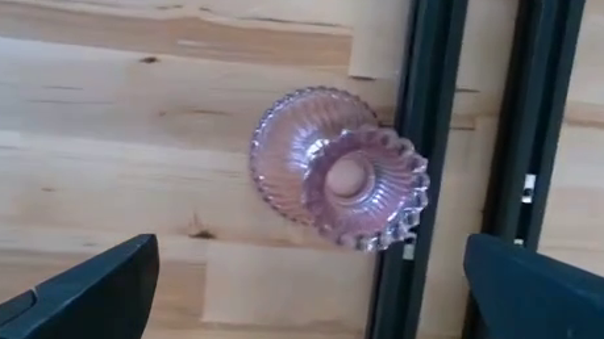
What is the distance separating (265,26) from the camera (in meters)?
0.199

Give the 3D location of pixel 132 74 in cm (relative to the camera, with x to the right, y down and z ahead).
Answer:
(-7.9, -4.4, 19.5)

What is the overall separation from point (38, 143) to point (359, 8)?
0.164 m

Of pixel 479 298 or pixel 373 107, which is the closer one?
pixel 479 298

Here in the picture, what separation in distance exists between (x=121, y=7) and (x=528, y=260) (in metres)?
0.188

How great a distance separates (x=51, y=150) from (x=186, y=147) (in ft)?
0.208

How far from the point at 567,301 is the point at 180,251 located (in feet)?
0.564

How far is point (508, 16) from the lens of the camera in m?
0.212

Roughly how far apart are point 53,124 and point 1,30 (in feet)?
0.153

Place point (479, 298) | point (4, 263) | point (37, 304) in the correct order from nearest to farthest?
point (37, 304), point (479, 298), point (4, 263)

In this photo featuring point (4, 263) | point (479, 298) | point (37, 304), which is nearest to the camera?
point (37, 304)

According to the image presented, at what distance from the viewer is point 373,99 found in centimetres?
21.0

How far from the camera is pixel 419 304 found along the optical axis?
0.212 meters

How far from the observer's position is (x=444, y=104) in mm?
196

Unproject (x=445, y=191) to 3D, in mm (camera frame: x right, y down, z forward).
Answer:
(73, 11, 221)

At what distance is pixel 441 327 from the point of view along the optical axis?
0.231 meters

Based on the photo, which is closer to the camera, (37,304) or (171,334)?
(37,304)

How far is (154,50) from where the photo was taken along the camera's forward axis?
0.195m

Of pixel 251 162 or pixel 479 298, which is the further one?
pixel 251 162

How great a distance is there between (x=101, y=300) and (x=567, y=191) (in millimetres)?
232

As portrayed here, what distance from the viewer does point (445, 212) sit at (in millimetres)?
222

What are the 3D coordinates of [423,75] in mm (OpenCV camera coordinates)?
(54, -42, 194)

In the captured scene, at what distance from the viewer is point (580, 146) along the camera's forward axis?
0.225m
